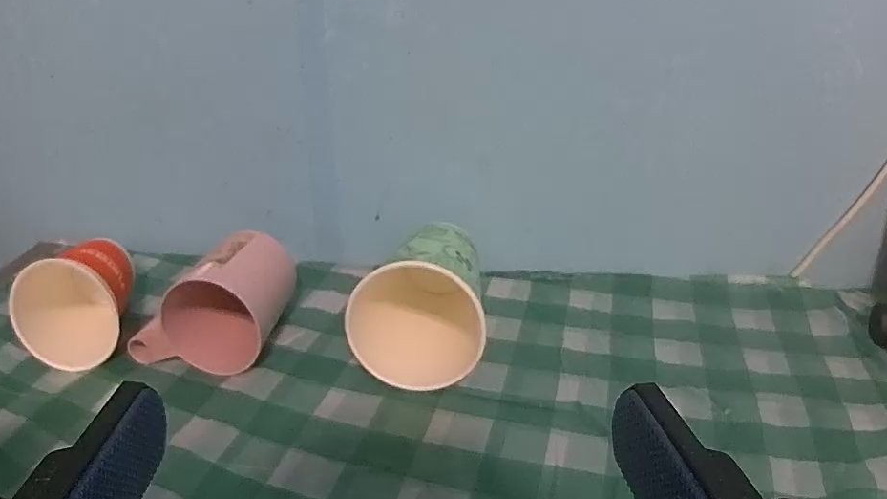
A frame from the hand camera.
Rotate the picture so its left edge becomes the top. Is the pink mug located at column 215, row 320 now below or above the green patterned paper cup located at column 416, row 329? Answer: Above.
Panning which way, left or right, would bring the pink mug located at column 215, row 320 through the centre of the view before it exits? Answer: Left.
